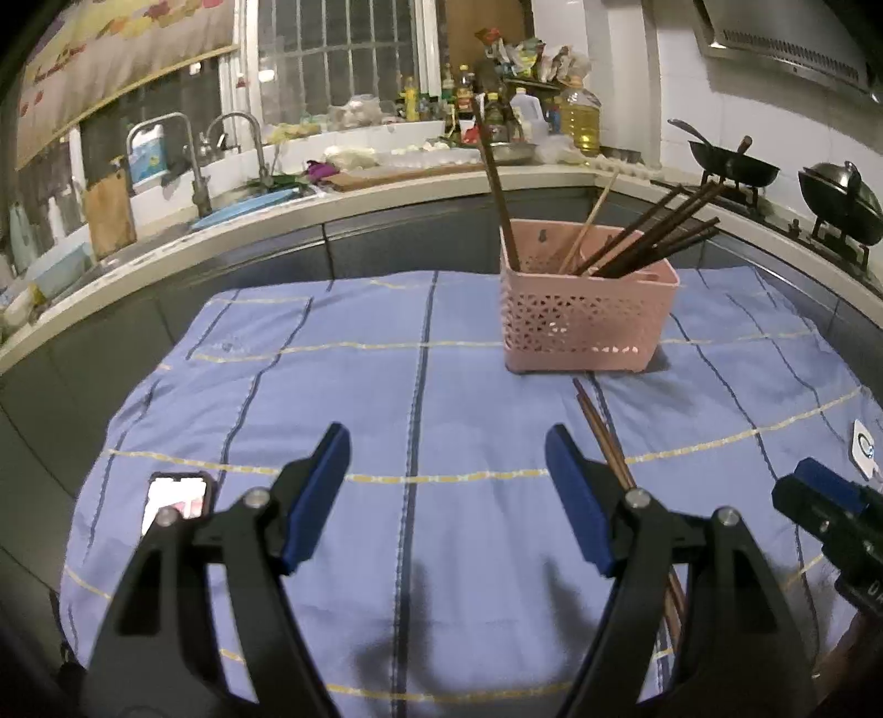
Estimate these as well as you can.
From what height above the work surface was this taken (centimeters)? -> It's 21.6 cm up.
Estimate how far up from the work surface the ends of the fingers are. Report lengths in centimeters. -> The drop is 10.7 cm.
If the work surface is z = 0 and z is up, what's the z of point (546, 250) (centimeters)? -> Its height is 8.7 cm.
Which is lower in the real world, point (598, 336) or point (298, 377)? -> Point (298, 377) is lower.
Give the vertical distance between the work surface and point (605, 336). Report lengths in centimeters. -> Its height is 4.3 cm.
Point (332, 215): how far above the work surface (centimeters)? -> It's 5.1 cm up.
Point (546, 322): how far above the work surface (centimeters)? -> It's 5.6 cm up.
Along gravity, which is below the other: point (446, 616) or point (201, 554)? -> Point (446, 616) is lower.
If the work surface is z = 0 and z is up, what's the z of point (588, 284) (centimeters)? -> Its height is 9.4 cm.
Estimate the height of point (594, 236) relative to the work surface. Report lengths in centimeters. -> Its height is 10.5 cm.
